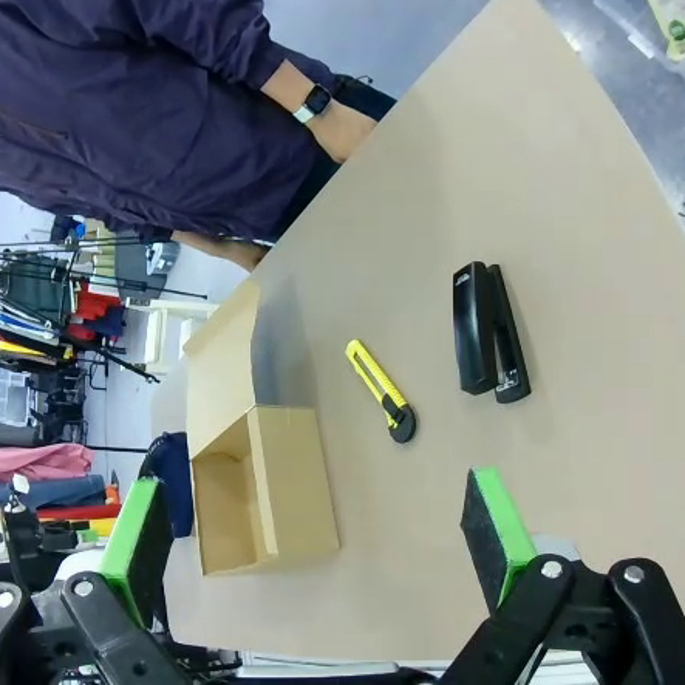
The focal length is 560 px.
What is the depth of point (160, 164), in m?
0.744
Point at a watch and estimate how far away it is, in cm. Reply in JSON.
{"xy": [317, 98], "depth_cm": 75.1}
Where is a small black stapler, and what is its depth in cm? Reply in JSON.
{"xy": [486, 340], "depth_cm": 43.0}
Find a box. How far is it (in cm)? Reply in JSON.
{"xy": [266, 515], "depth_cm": 60.6}
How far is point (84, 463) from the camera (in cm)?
221.1
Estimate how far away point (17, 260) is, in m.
4.153
